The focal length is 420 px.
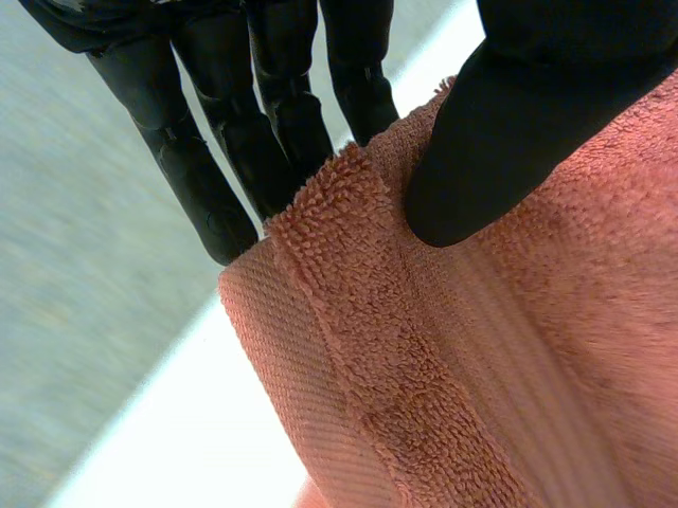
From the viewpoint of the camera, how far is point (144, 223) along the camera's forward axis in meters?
0.556

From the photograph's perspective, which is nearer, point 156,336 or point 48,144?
point 48,144

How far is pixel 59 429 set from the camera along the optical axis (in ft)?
1.756

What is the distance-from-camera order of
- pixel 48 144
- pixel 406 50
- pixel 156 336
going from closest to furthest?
pixel 48 144 < pixel 156 336 < pixel 406 50

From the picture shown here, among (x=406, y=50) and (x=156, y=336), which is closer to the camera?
(x=156, y=336)

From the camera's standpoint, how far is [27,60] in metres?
0.472

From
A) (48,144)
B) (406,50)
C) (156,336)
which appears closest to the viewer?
(48,144)

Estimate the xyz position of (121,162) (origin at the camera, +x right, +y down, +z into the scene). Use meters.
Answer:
(-0.282, -0.123, 0.533)

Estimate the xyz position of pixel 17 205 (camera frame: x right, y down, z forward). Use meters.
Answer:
(-0.379, -0.061, 0.484)

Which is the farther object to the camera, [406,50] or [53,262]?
[406,50]

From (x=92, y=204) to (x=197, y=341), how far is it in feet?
0.728

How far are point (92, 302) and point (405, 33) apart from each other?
658mm

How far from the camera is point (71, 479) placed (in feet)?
1.594

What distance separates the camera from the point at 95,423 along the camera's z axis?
553 millimetres

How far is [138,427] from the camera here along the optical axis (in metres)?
0.454

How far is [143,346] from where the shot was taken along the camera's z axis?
0.574 m

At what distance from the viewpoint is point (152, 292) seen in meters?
0.571

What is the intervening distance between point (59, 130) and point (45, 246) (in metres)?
0.141

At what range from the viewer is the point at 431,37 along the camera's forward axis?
2.172 feet

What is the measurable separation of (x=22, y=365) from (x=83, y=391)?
0.077 meters

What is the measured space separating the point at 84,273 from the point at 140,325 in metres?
0.099

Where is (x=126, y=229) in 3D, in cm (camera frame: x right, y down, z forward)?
(-28.1, -3.8, 54.5)

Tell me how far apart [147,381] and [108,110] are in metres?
0.345
